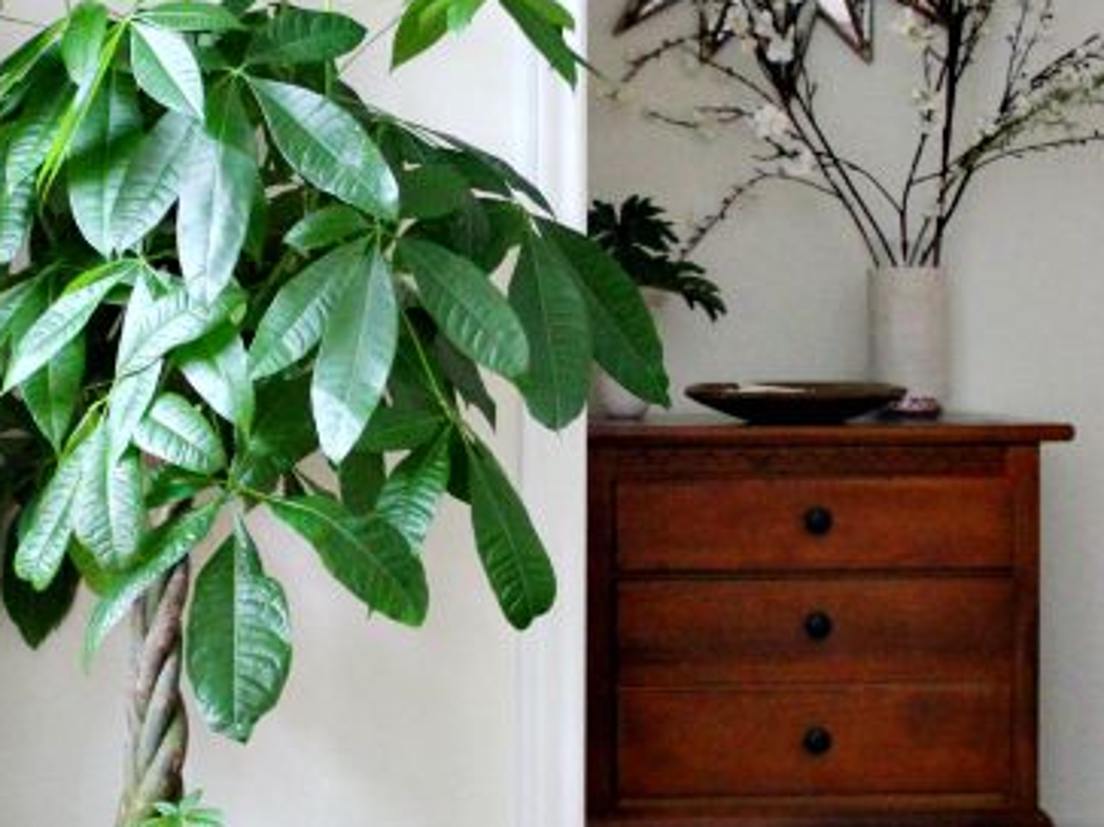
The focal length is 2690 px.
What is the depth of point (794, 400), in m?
3.834
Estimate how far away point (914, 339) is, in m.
4.090
